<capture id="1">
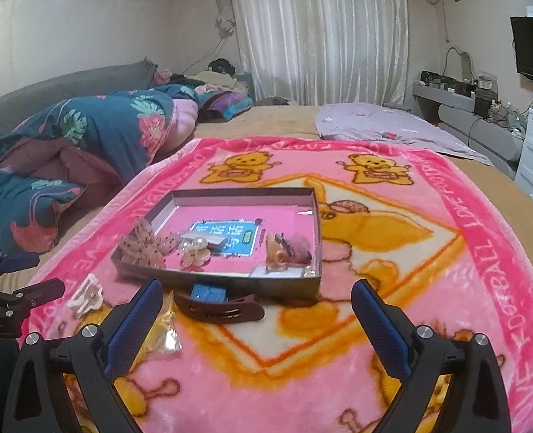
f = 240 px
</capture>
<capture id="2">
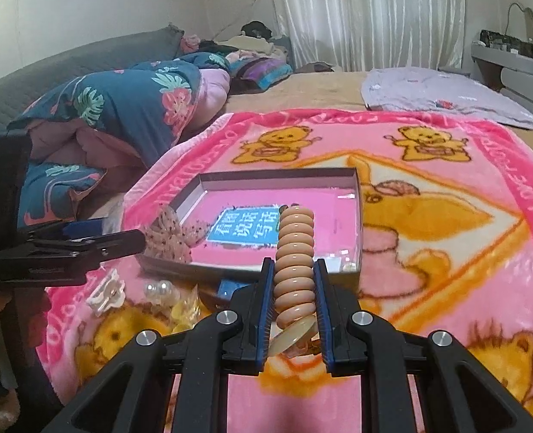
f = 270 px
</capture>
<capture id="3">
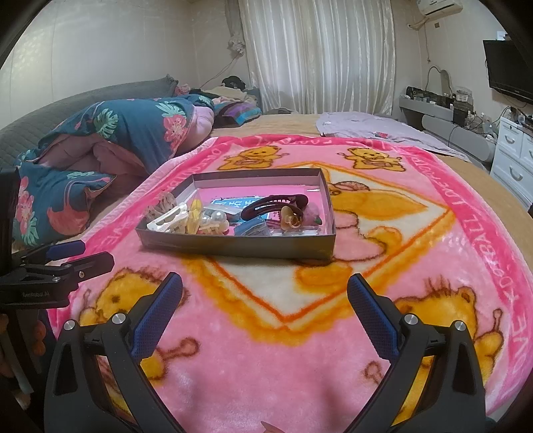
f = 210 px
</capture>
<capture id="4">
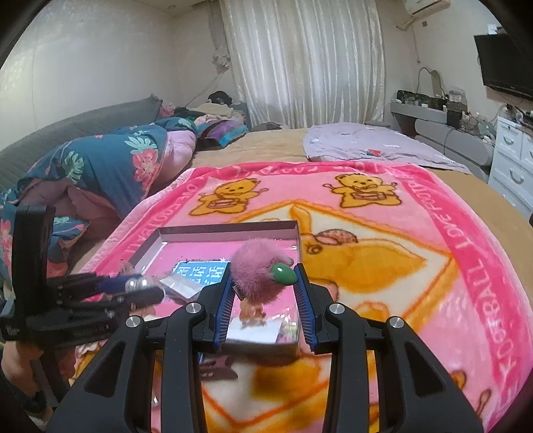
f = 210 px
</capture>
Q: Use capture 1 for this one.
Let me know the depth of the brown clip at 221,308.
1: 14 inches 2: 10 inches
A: 2: 10 inches
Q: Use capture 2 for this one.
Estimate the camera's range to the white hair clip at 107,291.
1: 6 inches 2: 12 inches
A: 2: 12 inches
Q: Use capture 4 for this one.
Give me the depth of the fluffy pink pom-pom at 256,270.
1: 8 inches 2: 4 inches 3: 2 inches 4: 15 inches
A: 2: 4 inches
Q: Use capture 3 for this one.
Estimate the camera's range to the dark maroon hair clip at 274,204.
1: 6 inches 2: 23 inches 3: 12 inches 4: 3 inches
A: 3: 12 inches
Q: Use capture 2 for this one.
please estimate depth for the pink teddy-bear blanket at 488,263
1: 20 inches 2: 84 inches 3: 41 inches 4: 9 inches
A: 4: 9 inches
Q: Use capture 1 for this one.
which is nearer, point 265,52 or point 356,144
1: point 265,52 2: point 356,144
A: 2: point 356,144
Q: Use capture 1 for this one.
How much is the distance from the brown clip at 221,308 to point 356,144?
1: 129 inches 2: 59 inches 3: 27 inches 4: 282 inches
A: 3: 27 inches
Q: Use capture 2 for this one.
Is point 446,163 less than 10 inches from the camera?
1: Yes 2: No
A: 2: No
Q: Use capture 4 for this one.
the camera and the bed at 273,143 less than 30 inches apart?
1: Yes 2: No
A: 2: No
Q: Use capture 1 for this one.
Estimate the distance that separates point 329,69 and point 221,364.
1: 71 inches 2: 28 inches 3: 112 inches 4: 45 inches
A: 3: 112 inches
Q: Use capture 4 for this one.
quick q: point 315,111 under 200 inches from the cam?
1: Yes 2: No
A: 1: Yes
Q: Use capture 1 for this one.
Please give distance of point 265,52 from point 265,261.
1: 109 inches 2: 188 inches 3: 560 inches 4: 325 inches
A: 1: 109 inches
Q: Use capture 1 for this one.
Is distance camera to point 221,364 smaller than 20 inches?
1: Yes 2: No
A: 1: Yes
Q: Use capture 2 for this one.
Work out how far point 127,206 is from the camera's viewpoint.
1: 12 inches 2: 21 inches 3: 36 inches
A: 2: 21 inches
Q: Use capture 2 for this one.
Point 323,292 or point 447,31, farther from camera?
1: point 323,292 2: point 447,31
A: 2: point 447,31
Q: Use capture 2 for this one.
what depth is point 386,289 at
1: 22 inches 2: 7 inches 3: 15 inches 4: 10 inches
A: 4: 10 inches
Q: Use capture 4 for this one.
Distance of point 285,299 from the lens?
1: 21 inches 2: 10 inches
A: 2: 10 inches
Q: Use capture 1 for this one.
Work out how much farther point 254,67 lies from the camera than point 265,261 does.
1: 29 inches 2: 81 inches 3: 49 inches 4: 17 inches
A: 2: 81 inches
